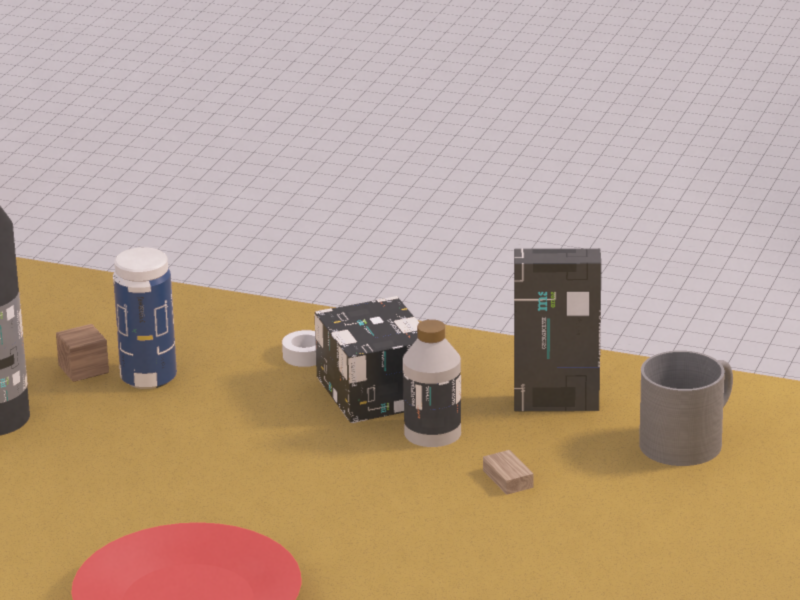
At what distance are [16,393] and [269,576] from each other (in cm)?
43.4

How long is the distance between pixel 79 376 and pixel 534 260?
1.788ft

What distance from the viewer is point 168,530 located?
9.675 feet

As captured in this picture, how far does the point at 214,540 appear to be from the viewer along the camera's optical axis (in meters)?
2.94

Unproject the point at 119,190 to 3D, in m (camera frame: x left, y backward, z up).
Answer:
(0.529, -5.467, 0.206)

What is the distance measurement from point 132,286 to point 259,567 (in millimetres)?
431

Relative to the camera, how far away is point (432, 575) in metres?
2.90

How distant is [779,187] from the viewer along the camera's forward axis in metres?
5.42

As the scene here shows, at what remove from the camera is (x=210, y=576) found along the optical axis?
2.90m

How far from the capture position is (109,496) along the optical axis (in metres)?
3.05

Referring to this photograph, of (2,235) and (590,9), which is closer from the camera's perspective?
(2,235)

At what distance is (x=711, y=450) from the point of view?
3.09m

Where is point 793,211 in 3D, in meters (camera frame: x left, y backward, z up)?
(-0.723, -5.333, 0.163)

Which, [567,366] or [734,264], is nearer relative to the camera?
[567,366]

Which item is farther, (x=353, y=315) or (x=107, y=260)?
(x=107, y=260)

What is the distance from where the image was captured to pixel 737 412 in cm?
318.3

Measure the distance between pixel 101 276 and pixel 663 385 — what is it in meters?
0.76

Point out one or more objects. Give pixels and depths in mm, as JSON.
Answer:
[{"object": "box", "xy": [557, 329], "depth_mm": 3145}, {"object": "bottle", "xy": [432, 388], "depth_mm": 3096}]
